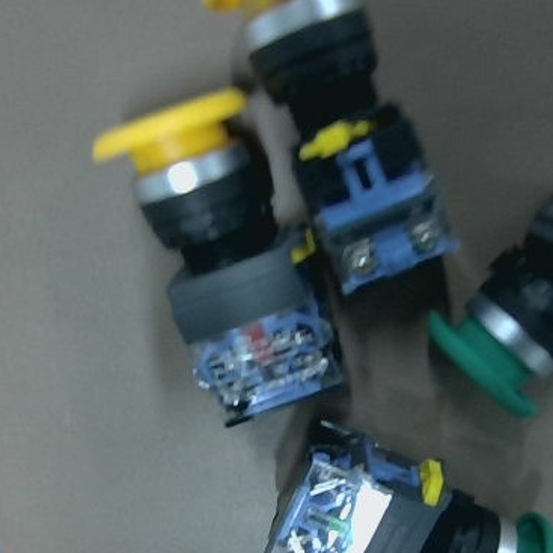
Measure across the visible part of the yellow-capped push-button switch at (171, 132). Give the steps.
True size ≈ 1.2 cm
Endpoints: (164, 111), (181, 160)
Size in the image = √((181 − 164)² + (160 − 111)²) = 52 px
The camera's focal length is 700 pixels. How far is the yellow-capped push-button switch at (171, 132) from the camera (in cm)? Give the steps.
Depth = focal length × true size ÷ size in the image = 700 × 1.2 ÷ 52 = 16.2 cm
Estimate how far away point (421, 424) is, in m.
0.207
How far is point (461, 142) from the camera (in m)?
0.184
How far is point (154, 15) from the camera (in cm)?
17.4
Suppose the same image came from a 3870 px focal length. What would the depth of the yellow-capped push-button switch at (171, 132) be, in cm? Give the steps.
Depth = focal length × true size ÷ size in the image = 3870 × 1.2 ÷ 52 = 89.3 cm
